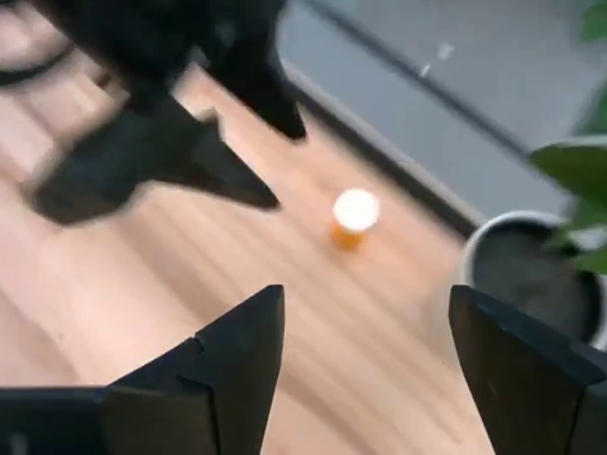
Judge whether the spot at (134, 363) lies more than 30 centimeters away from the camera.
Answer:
Yes
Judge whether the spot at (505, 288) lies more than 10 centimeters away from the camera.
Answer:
Yes
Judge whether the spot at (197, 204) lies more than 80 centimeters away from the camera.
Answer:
No
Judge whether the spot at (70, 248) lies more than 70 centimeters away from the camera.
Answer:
No
